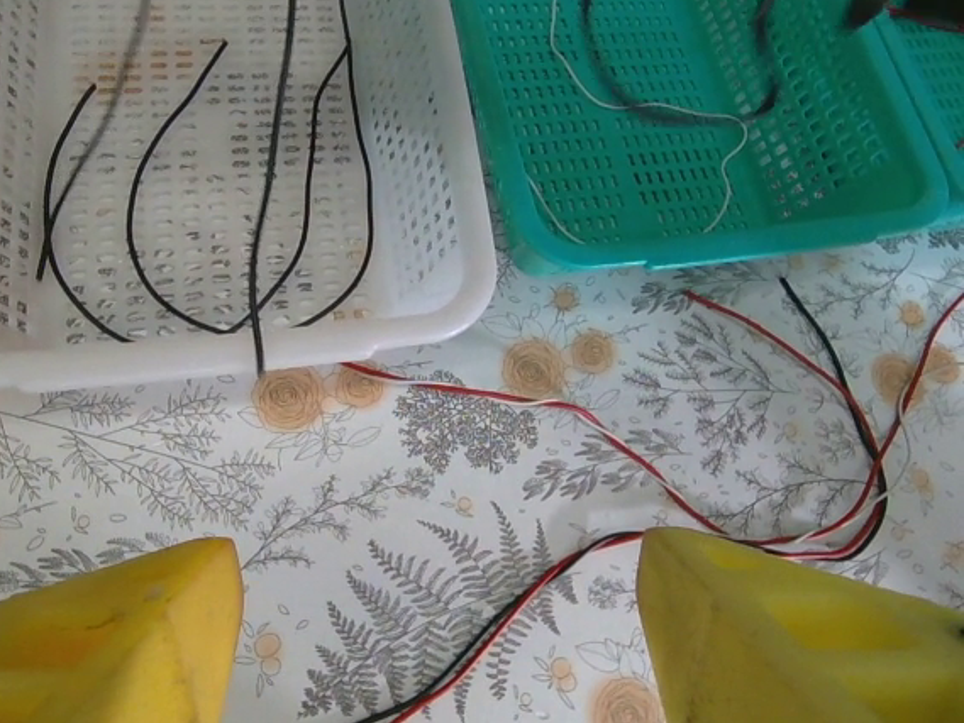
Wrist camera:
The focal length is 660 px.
[request] The teal basket near (x=837, y=170) won't move. To reach it, does the white basket near (x=5, y=11) go up or down in the image? Format: JSON
[reply] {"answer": "down"}
[request] In image coordinates, is the white basket near (x=5, y=11) located right or left of the teal basket near (x=837, y=170)? Format: JSON
[reply] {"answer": "left"}
[request] Quick check: if the gripper pushes 200 mm straight ahead, do the fingertips go beyond the teal basket near (x=837, y=170)? Format: JSON
[reply] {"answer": false}
